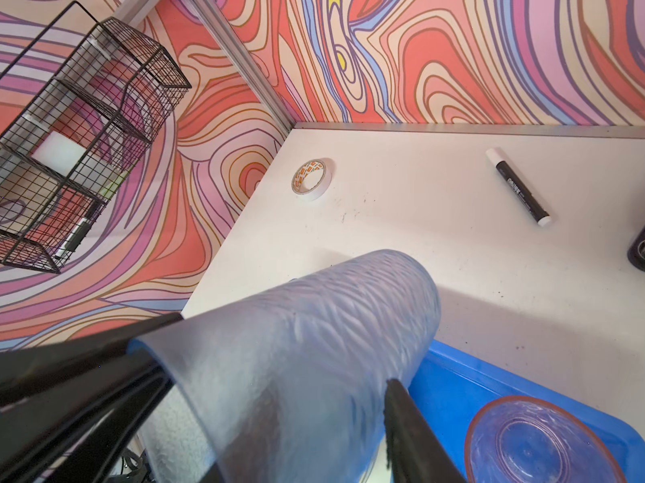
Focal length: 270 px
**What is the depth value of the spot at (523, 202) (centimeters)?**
roughly 36.4 cm

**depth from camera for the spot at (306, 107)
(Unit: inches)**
roughly 28.7 in

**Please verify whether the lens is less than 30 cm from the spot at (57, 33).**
no

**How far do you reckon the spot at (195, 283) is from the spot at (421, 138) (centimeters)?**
roughly 65.0 cm

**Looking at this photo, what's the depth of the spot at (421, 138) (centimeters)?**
roughly 51.9 cm

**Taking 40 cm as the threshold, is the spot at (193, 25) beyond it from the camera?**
yes

